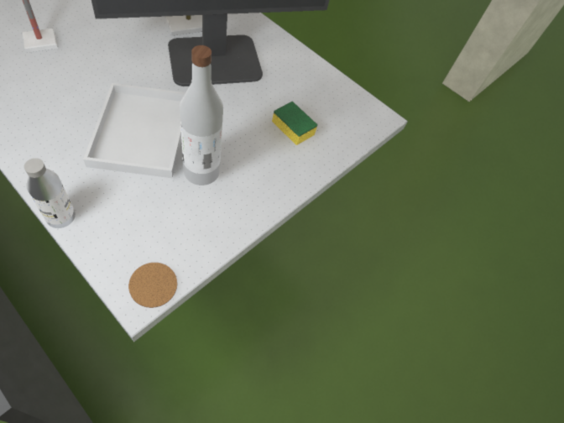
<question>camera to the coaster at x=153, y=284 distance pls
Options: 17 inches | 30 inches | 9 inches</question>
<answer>30 inches</answer>
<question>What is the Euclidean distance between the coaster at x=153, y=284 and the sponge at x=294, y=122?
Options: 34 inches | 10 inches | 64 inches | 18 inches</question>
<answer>18 inches</answer>
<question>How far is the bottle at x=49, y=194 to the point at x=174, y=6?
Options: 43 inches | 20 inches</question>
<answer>20 inches</answer>
